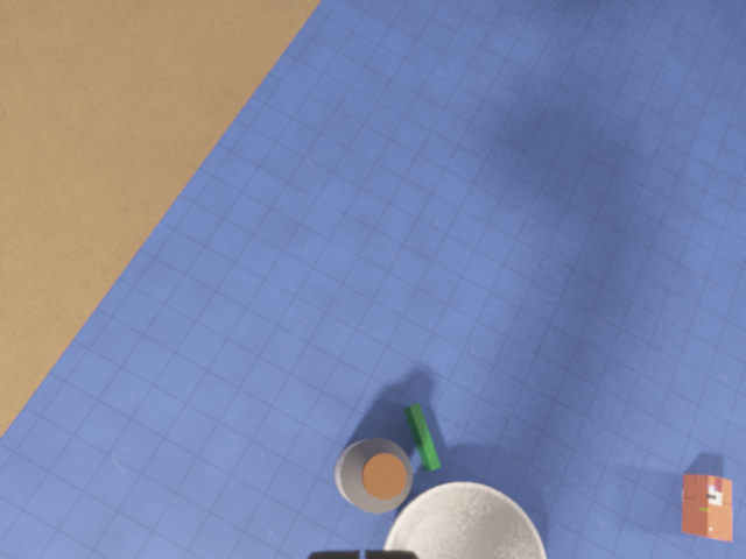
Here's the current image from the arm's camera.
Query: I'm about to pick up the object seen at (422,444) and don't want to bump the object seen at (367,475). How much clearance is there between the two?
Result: 0.026 meters.
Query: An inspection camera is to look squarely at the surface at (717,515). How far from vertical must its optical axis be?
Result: 0 degrees.
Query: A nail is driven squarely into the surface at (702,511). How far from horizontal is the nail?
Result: 1 degree.
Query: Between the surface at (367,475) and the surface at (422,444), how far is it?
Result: 0.115 meters.
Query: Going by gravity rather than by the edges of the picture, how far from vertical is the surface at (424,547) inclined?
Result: 90 degrees.
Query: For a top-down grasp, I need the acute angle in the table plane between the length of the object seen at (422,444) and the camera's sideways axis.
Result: 72 degrees.
